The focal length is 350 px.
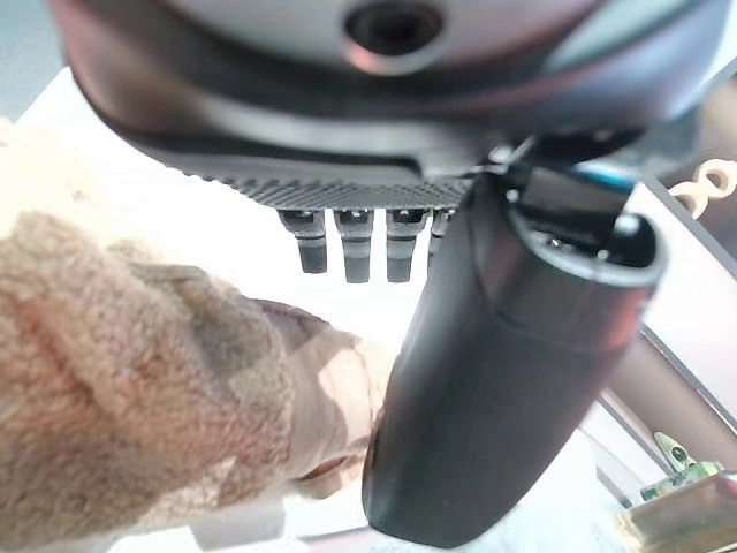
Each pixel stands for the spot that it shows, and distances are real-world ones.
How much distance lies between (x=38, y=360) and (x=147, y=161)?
16.3 cm

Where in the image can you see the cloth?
(150, 392)

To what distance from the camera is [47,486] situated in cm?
6.8

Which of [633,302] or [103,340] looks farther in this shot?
[103,340]

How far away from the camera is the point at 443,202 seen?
0.080m

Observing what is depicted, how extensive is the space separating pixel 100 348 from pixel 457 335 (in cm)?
7.3

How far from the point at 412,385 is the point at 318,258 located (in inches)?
3.80

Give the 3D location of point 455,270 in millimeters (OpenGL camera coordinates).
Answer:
(12, 3, -61)

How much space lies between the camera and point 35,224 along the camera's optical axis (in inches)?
2.79

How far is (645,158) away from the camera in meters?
0.053

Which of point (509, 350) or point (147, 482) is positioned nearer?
point (509, 350)

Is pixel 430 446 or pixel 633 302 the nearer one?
pixel 633 302

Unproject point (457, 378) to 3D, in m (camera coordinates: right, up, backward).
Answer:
(0.013, -0.016, -0.064)

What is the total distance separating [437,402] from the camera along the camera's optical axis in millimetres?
68

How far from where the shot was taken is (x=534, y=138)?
0.175ft

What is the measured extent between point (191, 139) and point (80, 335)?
50 millimetres

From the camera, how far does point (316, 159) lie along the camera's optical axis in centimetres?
5.7

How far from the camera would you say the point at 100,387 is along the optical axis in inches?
2.89
